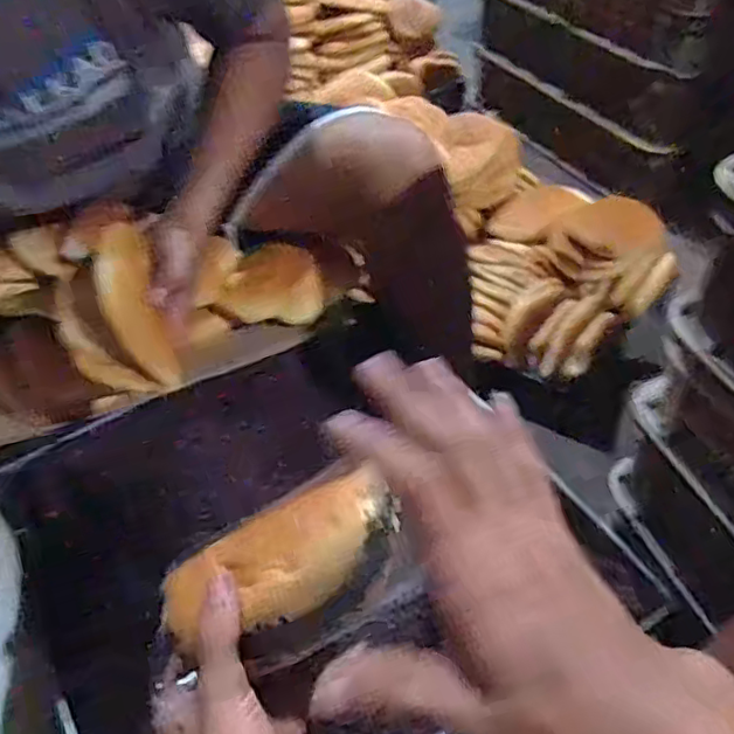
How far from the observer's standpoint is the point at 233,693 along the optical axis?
1.048 feet

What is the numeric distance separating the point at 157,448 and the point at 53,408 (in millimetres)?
120

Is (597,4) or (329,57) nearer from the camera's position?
(597,4)

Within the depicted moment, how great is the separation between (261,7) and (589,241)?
65.1 cm

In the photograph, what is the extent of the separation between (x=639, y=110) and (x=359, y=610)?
135.3cm

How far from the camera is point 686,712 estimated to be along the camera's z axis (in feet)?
0.77

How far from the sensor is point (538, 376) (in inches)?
40.46

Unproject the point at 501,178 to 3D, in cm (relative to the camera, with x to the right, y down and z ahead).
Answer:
(23.5, -32.9, 118.7)

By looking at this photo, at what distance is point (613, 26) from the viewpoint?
1.33 m

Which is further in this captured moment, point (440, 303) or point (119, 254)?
point (440, 303)

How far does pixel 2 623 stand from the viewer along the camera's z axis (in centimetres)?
51.7

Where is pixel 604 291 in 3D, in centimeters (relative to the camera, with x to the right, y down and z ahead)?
(38.0, -12.0, 108.7)

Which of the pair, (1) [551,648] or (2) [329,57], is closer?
(1) [551,648]

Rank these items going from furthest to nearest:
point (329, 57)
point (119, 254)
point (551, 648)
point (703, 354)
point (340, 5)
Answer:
point (340, 5) → point (329, 57) → point (703, 354) → point (119, 254) → point (551, 648)

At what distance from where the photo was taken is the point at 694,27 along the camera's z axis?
1177mm

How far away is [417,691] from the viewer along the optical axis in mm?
247

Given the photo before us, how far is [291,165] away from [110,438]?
34.2 cm

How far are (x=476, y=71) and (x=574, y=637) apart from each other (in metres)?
1.79

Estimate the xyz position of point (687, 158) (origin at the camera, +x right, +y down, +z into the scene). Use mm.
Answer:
(623, -405, 1322)

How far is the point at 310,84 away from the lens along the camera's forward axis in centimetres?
151.7

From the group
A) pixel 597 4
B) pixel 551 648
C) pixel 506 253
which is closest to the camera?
pixel 551 648

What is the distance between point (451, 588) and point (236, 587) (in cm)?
15.1

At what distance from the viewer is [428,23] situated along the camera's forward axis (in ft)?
5.99
